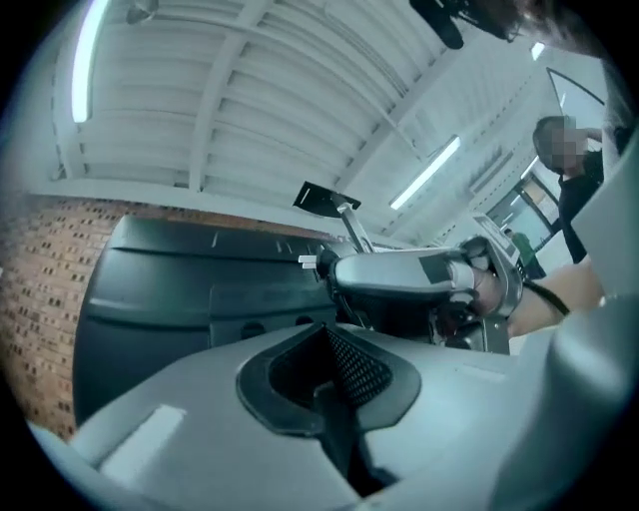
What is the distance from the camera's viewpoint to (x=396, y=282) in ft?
0.253

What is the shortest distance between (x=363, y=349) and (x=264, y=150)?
158.9cm

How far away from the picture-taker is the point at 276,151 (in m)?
1.223

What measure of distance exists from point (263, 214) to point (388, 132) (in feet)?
4.895

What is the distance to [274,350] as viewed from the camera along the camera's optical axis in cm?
6.9

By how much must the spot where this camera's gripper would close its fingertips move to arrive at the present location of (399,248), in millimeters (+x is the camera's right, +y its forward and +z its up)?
(1634, 2874, 157)

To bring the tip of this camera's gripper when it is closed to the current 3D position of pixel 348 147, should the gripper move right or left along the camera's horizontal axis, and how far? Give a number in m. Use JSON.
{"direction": "right", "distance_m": 0.274}

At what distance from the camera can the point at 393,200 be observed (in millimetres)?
1726

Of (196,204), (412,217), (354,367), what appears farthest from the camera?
(412,217)

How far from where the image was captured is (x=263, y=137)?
1.081 meters

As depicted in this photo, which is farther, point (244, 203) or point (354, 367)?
point (244, 203)

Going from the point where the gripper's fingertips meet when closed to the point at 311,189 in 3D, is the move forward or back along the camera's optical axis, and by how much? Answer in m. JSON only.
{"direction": "forward", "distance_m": 0.366}

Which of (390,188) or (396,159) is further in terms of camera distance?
(390,188)

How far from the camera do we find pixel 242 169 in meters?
1.244

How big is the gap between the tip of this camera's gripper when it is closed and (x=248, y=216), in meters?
1.420

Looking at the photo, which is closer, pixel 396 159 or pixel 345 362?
pixel 345 362

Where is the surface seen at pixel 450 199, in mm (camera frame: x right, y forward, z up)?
(2802, 2598, 1176)

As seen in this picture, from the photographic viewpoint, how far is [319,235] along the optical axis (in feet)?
5.608

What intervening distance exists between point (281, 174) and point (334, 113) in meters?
0.789

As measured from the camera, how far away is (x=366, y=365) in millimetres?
66

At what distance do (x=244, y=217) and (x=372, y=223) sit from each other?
2.141 meters

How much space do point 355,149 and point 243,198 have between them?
1.340 metres

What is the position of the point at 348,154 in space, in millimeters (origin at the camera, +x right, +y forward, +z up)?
(291, 1459, 1078)

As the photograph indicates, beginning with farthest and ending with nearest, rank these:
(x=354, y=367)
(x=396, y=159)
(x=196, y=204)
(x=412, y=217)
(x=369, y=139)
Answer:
(x=412, y=217)
(x=396, y=159)
(x=369, y=139)
(x=196, y=204)
(x=354, y=367)

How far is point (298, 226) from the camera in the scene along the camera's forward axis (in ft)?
5.260

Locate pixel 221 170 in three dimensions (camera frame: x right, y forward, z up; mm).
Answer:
(-957, 1168, 786)

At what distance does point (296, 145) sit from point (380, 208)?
1677 millimetres
